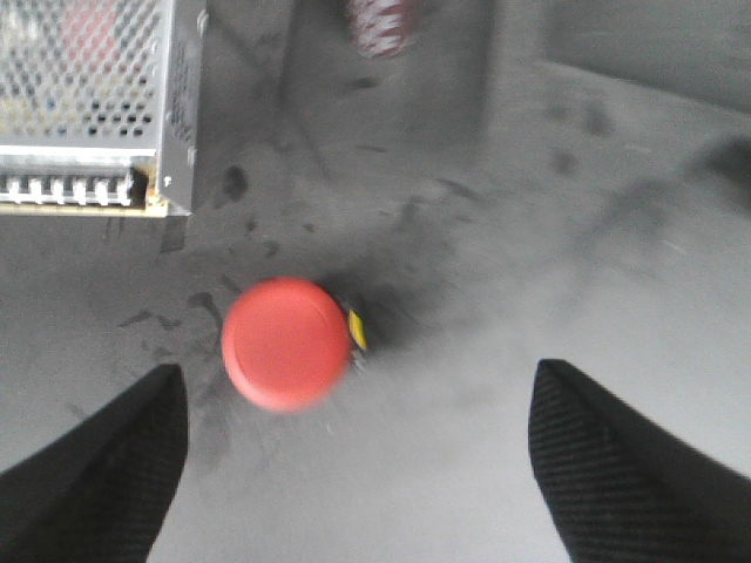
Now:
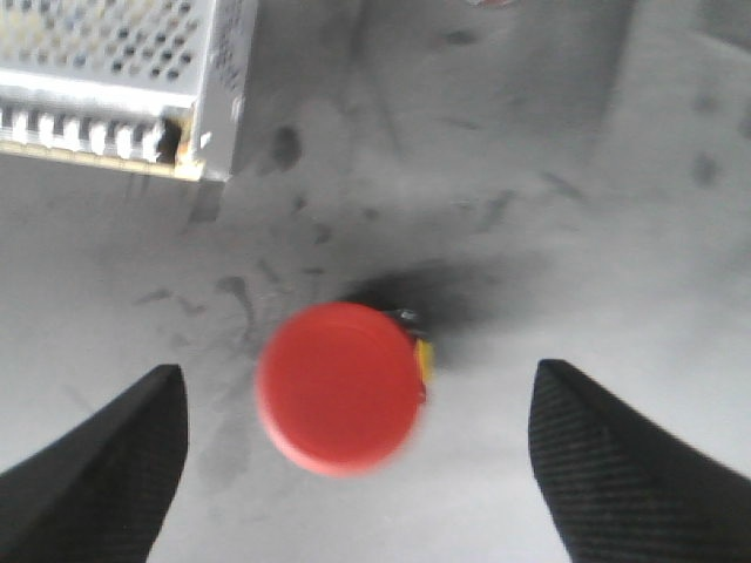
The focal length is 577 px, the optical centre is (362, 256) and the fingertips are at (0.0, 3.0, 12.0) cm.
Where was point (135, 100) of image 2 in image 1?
[108, 156]
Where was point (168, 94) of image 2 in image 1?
[135, 149]
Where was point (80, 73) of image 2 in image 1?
[63, 140]
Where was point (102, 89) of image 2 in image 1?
[81, 151]
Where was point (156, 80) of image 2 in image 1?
[124, 138]
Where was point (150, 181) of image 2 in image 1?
[125, 222]
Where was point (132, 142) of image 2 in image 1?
[108, 191]
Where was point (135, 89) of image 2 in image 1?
[108, 148]
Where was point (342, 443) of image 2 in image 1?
[290, 378]
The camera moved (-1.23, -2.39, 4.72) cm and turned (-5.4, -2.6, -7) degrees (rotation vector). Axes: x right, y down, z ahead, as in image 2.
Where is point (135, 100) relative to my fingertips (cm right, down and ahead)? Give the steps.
In image 1: (108, 156)
Lens distortion: small
Without the rotation = (108, 156) rotated by (5.4, 2.6, 7) degrees = (150, 72)
Disparity in y = 72 − 100 = -28 px
Pixels from centre = 72 − 256 = -184 px
Depth = (focal length × move down − pixels from centre × move ahead) / disparity = (577 × (-2.39) − (-184) × 4.72) / (-28) = (-1379.03 − (-868.48)) / (-28) = -510.55 / (-28) = 18.2 cm
Right of the camera = (x − centre x) × depth / focal length = (135 − 362) × 18.2 / 577 = -7.2 cm
Down from the camera = (y − centre y) × depth / focal length = (100 − 256) × 18.2 / 577 = -4.9 cm
From the fingertips = (right, down, depth) − fingertips = (-7.2, -4.9, 18.2) − (0.0, 3.0, 12.0) = (-7.2, -7.9, 6.2) cm
Is that point where the fingertips would close? no
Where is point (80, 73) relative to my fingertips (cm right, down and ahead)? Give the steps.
In image 1: (63, 140)
Lens distortion: small
Without the rotation = (63, 140) rotated by (5.4, 2.6, 7) degrees = (108, 51)
Disparity in x = 108 − 80 = 28 px
Pixels from centre = 108 − 362 = -254 px
Depth = (focal length × move right − pixels from centre × move ahead) / disparity = (577 × (-1.23) − (-254) × 4.72) / 28 = (-709.71 − (-1198.88)) / 28 = 489.17 / 28 = 17.5 cm
Right of the camera = (x − centre x) × depth / focal length = (80 − 362) × 17.5 / 577 = -8.6 cm
Down from the camera = (y − centre y) × depth / focal length = (73 − 256) × 17.5 / 577 = -5.6 cm
From the fingertips = (right, down, depth) − fingertips = (-8.6, -5.6, 17.5) − (0.0, 3.0, 12.0) = (-8.6, -8.6, 5.5) cm
Is that point where the fingertips would close? no
